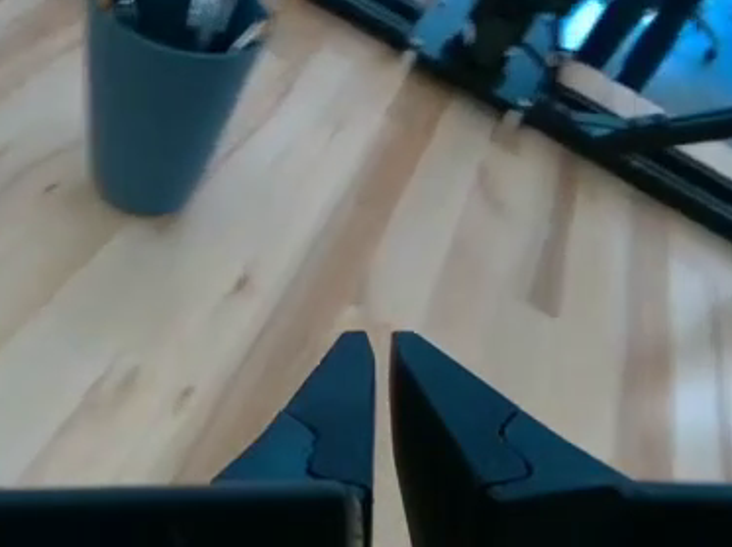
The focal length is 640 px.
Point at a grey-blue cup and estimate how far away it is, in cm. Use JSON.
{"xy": [165, 87], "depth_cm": 27.8}
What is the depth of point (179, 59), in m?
0.266
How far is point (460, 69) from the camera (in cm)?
56.3
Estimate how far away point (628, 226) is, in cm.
53.5
